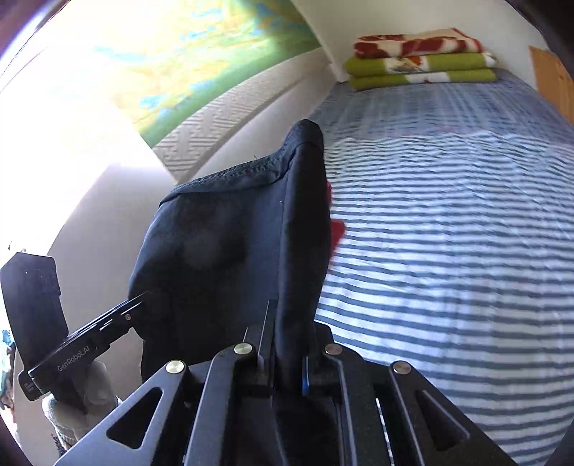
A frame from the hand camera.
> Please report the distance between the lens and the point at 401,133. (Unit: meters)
Depth: 0.520 m.
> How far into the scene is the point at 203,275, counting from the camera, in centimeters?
I'd estimate 17.1 cm.
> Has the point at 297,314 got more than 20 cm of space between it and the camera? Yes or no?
No.
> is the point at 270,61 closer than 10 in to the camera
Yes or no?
No.
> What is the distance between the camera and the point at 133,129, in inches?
Somewhere near 17.2 in.
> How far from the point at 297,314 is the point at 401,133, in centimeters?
Looks like 65.3 cm.
